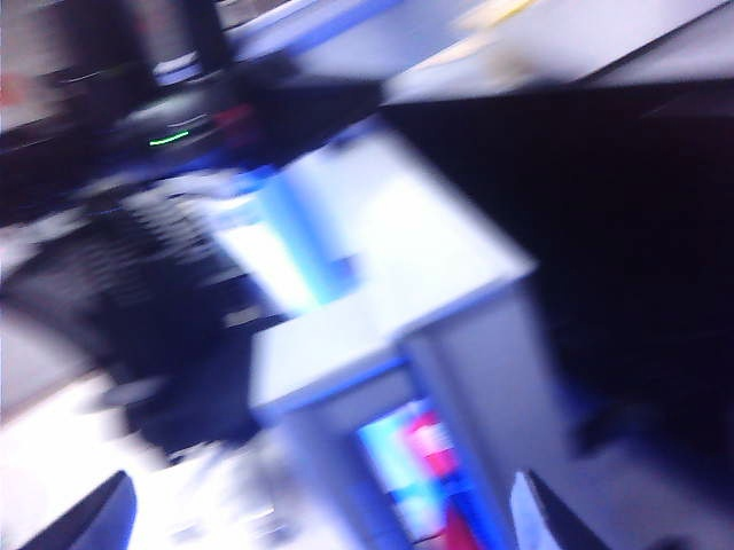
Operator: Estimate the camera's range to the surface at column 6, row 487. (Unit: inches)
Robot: Approximately 82.7 in.
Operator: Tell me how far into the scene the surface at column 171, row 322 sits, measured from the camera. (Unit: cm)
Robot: Approximately 146.9 cm.
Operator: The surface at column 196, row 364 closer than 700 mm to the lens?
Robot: No.
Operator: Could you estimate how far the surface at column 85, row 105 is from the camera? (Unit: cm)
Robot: Approximately 32.5 cm.
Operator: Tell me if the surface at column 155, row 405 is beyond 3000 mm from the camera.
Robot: No.
